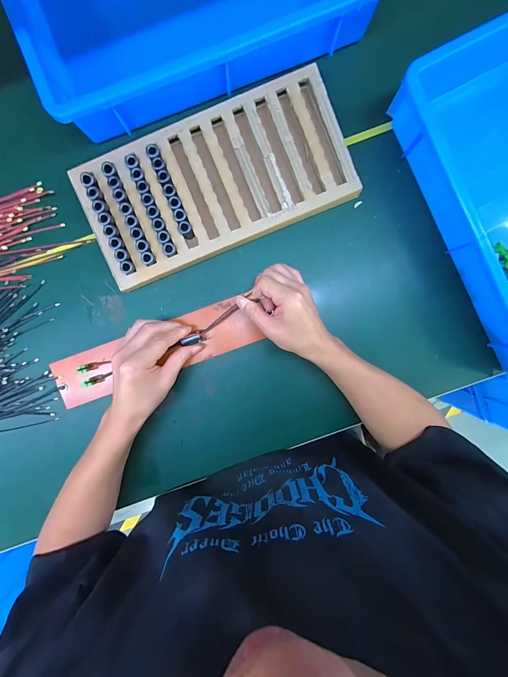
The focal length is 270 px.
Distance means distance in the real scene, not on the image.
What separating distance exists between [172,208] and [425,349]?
1.345 ft

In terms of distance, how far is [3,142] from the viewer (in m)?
0.465

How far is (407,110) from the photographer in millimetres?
334

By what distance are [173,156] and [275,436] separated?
0.434 metres

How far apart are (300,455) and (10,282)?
0.489 metres

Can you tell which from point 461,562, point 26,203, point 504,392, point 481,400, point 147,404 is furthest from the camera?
point 481,400

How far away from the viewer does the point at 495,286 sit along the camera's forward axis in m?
0.326

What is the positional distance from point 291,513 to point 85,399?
32.1cm

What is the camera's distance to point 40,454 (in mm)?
917

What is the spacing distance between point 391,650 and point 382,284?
37.9cm

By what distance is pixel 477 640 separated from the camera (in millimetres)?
165

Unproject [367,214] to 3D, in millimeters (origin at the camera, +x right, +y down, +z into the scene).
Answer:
(164, -179, 392)

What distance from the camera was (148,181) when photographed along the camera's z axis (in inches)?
14.14

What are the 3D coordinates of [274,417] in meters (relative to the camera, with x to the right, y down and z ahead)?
(0.034, 0.127, 0.436)

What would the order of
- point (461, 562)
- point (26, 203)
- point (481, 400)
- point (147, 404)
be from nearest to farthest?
point (461, 562)
point (147, 404)
point (26, 203)
point (481, 400)

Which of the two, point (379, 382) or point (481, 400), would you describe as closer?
point (379, 382)

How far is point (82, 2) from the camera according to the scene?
380 mm

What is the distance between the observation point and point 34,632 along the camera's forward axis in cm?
25.2

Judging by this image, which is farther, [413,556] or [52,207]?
[52,207]

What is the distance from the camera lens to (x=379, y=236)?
0.396 m

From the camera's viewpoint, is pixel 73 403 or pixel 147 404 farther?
pixel 73 403

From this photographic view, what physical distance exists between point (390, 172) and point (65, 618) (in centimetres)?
62.5

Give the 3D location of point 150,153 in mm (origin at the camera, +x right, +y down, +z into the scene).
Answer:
(-136, -243, 356)
